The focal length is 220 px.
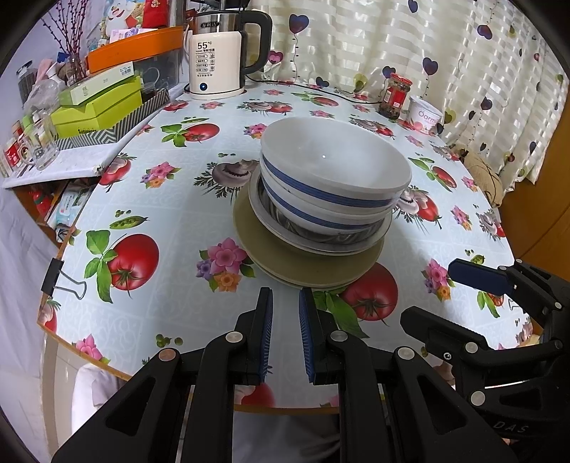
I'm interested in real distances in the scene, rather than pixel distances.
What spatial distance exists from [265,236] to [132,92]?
1.558ft

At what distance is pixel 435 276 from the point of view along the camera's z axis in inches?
8.47

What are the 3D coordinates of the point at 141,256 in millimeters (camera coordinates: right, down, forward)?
(-145, 17, 191)

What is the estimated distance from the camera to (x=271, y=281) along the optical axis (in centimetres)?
19.5

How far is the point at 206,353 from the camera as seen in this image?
67 mm

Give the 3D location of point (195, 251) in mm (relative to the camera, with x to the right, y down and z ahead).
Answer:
(-87, 12, 202)

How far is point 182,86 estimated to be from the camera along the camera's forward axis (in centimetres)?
50.5

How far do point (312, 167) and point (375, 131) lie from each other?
358 millimetres

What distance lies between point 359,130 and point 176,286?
0.22 m

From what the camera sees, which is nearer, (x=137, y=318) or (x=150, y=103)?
(x=137, y=318)

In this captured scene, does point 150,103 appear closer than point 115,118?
No

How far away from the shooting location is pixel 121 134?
1.023ft

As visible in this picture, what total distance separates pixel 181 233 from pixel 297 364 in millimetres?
169

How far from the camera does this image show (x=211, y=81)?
38.8 centimetres

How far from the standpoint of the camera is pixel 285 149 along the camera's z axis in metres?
0.15

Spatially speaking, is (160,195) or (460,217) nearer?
(160,195)

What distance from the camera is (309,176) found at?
4.33 inches
